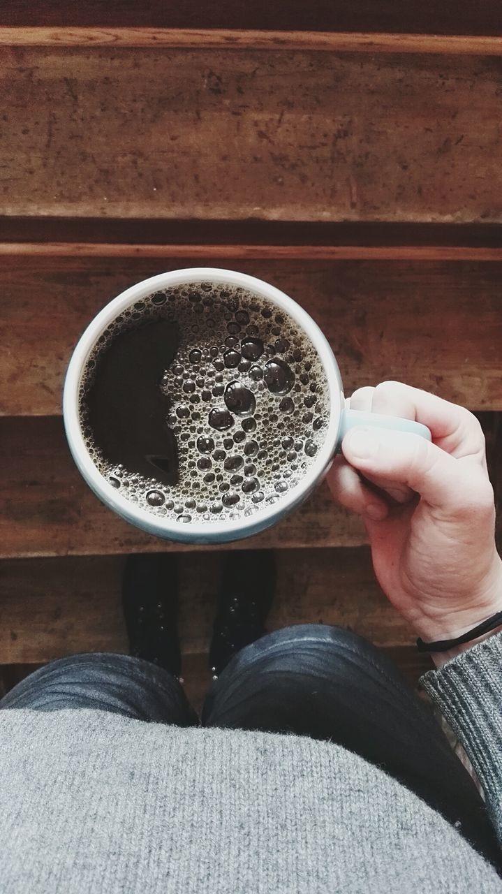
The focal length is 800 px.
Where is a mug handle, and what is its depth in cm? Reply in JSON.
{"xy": [379, 423], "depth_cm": 27.0}
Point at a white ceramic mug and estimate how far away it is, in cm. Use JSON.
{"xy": [266, 511], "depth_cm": 26.6}
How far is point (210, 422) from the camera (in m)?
0.316
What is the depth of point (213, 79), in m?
0.395
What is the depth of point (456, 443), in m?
0.313
